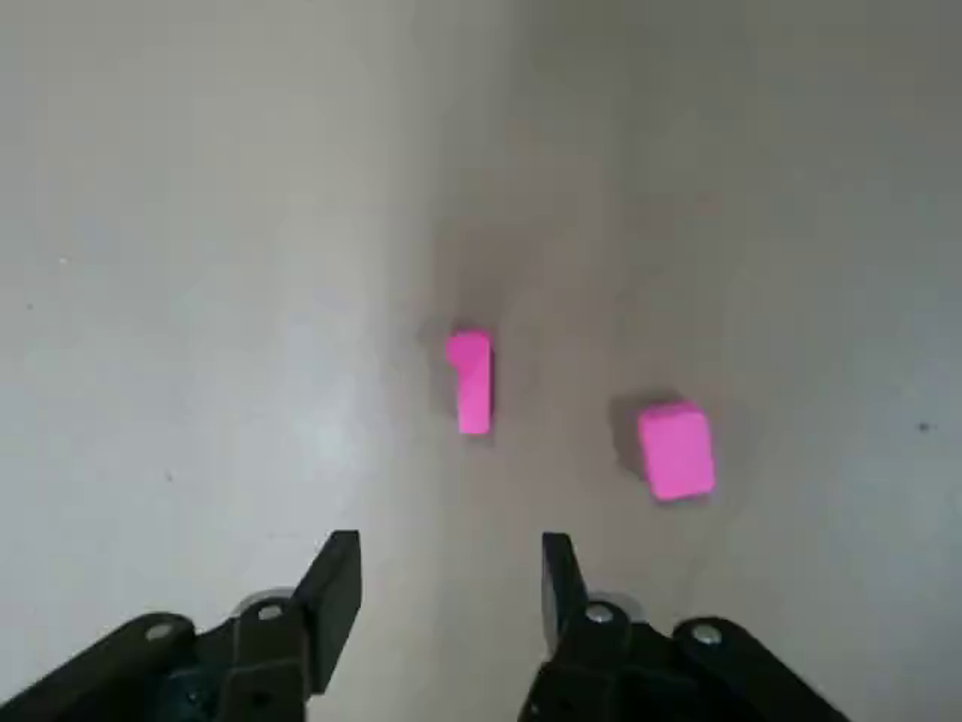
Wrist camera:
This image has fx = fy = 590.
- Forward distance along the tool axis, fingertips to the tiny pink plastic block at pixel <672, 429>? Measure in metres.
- Still 0.062 metres.
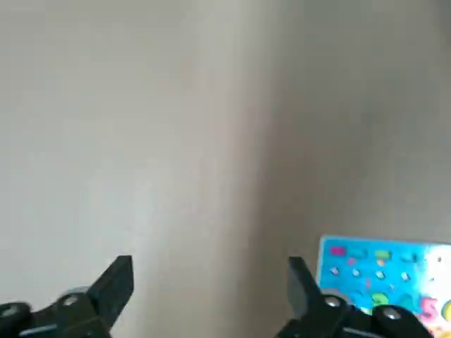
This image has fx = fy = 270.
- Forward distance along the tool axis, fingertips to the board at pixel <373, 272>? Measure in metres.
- Still 0.255 metres.
